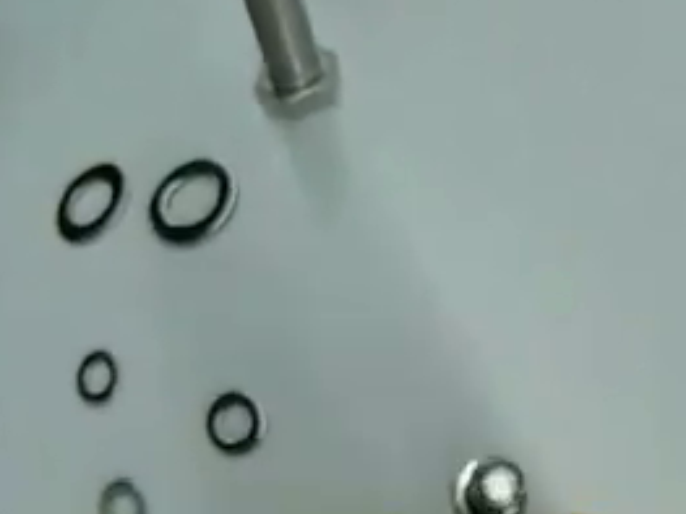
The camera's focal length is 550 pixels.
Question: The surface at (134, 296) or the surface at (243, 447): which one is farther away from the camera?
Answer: surface at (134, 296)

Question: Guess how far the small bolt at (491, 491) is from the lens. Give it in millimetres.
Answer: 132

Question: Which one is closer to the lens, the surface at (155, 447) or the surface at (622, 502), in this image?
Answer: surface at (622, 502)

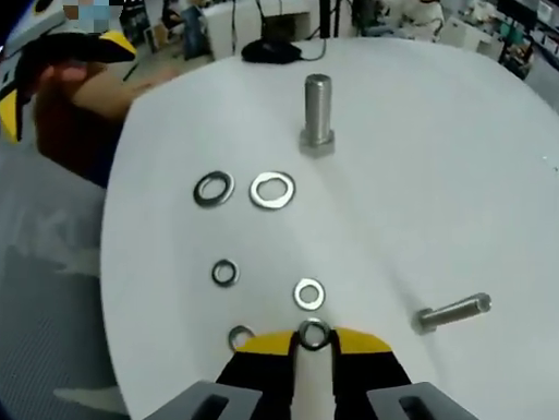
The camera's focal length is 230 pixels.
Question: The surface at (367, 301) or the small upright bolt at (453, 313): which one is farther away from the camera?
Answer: surface at (367, 301)

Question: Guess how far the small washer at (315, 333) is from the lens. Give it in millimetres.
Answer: 117

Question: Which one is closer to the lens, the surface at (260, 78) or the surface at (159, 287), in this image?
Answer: surface at (159, 287)

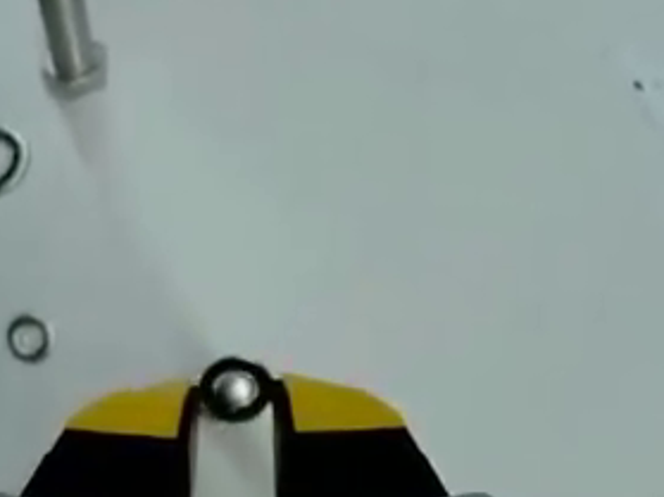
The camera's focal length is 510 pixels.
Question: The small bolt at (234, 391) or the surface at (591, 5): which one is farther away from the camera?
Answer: surface at (591, 5)

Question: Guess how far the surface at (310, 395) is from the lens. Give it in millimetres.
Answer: 103

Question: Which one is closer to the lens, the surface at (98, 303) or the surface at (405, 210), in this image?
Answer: surface at (98, 303)

